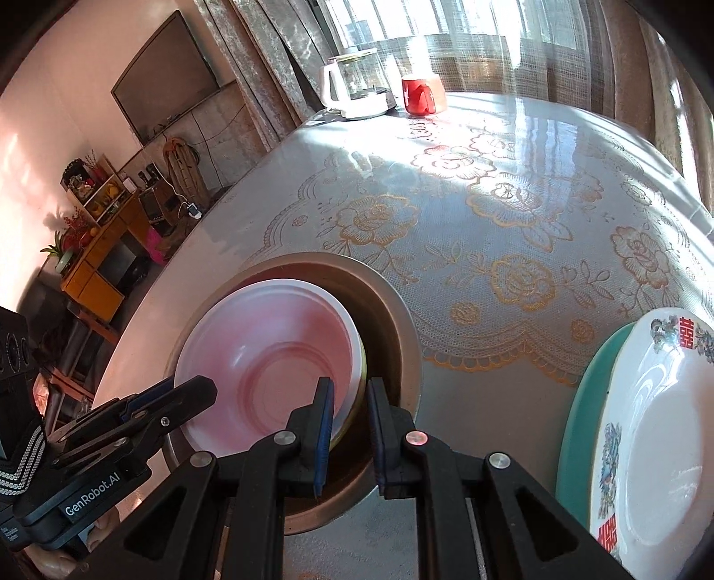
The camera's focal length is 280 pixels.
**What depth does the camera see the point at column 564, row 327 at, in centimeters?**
15.3

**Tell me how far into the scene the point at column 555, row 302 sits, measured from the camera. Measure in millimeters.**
165

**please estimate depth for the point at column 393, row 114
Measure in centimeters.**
48.5

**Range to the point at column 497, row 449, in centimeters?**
12.9

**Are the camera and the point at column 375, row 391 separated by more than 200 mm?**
No.

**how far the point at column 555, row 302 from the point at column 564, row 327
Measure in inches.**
0.9

